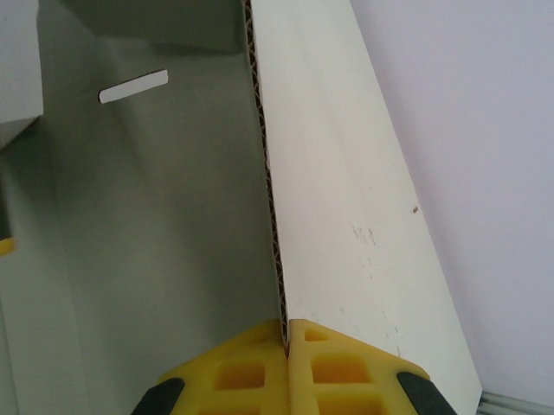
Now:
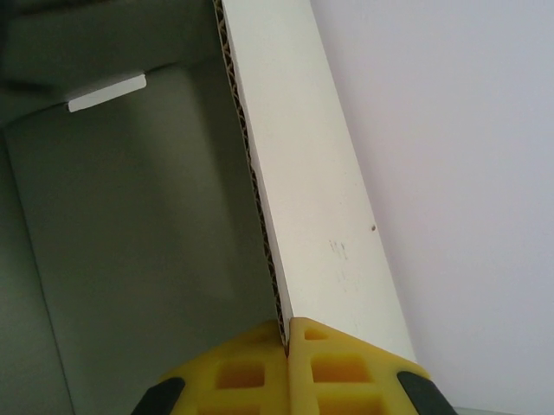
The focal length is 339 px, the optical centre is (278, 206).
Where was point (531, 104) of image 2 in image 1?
out of view
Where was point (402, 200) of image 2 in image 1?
[445, 180]
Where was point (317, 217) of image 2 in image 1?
[338, 204]
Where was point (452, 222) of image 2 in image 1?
[502, 205]
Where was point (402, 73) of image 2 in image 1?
[441, 40]
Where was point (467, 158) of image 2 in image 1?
[520, 133]
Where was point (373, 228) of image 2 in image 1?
[415, 209]
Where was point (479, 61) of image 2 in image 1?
[535, 16]
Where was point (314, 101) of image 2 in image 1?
[340, 81]
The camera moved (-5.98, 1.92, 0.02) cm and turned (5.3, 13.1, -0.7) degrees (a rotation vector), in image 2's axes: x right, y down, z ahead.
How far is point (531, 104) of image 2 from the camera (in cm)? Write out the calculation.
Match in image 1: out of view, so can't triangulate
Depth by eye ≈ 35.3 cm
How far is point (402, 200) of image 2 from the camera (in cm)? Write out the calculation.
Match in image 1: (445, 180)
Lens distortion: small
With the camera's turn undone = (445, 180) rotated by (-5.3, -13.1, 0.7) degrees = (357, 214)
Shift in x = 357 - 402 = -45 px
Pixels from centre = 357 - 278 = 79 px
Depth = (focal length * move right - pixels from centre * move ahead) / shift = (339 * (-5.98) - 79 * 0.02) / (-45) = (-2027.22 - 1.58) / (-45) = -2028.8 / (-45) = 45.1 cm
